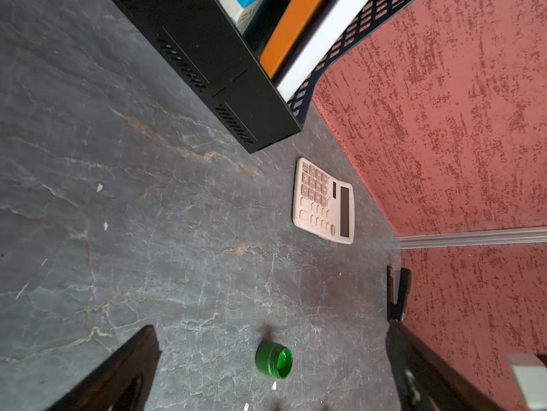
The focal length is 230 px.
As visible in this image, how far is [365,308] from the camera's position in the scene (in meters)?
0.547

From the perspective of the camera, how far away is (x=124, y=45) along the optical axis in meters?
0.214

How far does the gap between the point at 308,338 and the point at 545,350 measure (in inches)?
27.24

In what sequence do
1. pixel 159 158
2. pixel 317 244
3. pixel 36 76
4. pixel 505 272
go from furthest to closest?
pixel 505 272, pixel 317 244, pixel 159 158, pixel 36 76

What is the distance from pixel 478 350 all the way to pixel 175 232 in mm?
886

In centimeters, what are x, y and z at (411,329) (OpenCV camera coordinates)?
(46.5, 39.1, 78.4)

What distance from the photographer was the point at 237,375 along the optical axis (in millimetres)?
255

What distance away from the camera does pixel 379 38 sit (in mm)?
405

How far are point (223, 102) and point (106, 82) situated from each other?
11.1 cm

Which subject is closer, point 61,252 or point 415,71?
point 61,252

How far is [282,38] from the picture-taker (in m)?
0.215

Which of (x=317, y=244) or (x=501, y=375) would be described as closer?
(x=317, y=244)

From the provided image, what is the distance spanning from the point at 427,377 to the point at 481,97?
1.843 feet

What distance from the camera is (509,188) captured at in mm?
593

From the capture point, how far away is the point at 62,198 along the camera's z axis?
0.543ft

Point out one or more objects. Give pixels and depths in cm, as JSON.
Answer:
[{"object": "pink calculator", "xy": [324, 201], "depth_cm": 42.2}]

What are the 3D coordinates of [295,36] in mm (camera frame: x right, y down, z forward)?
(20, -144, 208)

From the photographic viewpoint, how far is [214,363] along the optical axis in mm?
237
